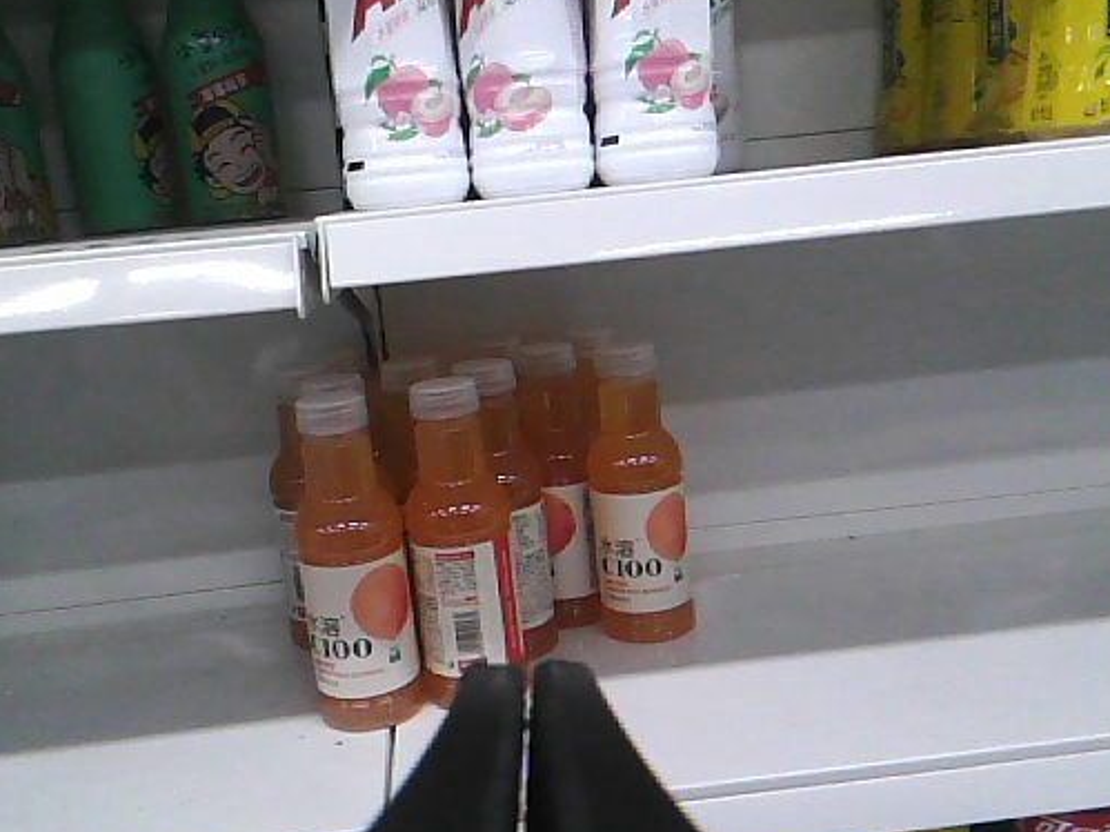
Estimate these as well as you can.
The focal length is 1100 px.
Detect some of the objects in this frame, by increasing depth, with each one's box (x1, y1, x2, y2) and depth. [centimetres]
1. orange juice bottle: [405, 376, 525, 705], 63.5 cm
2. orange juice bottle: [296, 389, 425, 732], 64.1 cm
3. orange juice bottle: [376, 356, 436, 503], 68.0 cm
4. orange juice bottle: [452, 358, 558, 658], 68.3 cm
5. orange juice bottle: [589, 343, 696, 643], 70.6 cm
6. orange juice bottle: [518, 343, 601, 630], 74.1 cm
7. orange juice bottle: [565, 327, 612, 440], 79.1 cm

